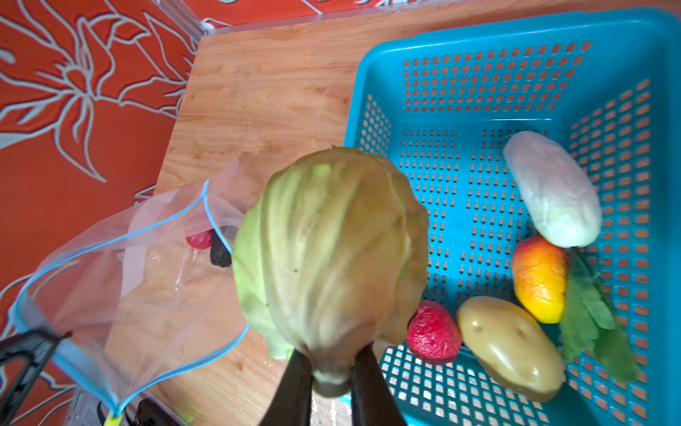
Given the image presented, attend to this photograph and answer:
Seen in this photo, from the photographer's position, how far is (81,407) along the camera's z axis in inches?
19.72

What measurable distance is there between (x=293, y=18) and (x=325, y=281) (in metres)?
0.575

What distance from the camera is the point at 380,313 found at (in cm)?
7.9

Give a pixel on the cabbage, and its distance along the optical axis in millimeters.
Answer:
(332, 258), 76 millimeters

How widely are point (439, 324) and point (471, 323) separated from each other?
3.3 centimetres

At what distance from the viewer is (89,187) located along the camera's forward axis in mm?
494

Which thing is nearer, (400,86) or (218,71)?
(400,86)

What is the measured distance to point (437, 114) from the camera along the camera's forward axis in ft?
1.083

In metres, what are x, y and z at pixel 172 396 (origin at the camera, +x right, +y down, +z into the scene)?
(-0.284, 0.317, 0.423)

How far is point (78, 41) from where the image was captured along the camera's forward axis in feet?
1.455

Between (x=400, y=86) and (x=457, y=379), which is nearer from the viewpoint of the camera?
(x=457, y=379)

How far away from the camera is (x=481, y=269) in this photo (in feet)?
0.938

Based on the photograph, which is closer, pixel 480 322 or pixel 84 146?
pixel 480 322

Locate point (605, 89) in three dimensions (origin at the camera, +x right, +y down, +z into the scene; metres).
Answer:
(0.266, -0.105, 0.232)

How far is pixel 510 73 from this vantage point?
25.7 cm

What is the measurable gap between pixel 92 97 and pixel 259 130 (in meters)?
0.342

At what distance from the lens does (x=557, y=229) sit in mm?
217

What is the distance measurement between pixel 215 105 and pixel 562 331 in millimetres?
645
